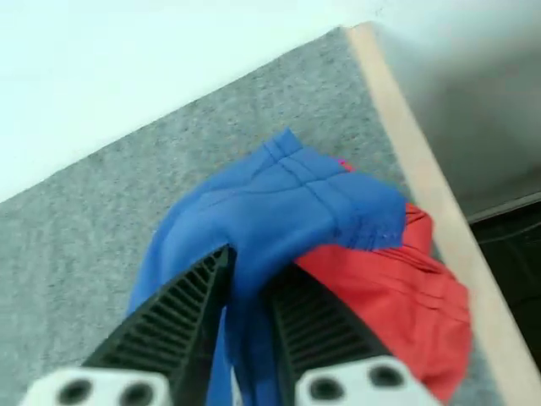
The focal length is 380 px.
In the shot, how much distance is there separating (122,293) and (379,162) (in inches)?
8.51

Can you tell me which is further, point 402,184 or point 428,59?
point 428,59

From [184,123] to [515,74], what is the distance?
31.2 centimetres

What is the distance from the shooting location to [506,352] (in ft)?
0.624

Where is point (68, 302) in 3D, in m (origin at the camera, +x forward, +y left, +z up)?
(0.324, 0.165, -0.087)

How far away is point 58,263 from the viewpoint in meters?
0.343

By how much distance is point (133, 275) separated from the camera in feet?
0.992

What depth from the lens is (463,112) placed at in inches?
15.69

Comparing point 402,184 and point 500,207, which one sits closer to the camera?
point 402,184

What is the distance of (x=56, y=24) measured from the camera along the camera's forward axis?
25.6cm

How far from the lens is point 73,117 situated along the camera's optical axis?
1.094 feet

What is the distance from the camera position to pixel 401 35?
11.98 inches

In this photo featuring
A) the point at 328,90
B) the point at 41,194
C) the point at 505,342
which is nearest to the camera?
the point at 505,342

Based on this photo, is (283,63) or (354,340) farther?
(283,63)

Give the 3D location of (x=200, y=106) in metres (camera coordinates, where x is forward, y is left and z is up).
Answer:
(0.328, 0.056, 0.078)

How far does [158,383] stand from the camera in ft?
0.238

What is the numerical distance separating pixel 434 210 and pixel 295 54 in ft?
0.522

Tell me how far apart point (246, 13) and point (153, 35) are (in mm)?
68

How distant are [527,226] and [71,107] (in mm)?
625

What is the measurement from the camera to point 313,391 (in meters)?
0.074

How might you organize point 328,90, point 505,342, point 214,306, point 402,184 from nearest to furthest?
point 214,306 < point 505,342 < point 402,184 < point 328,90

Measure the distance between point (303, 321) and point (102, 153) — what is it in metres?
0.321

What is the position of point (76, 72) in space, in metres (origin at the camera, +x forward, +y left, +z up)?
(0.293, 0.144, 0.096)
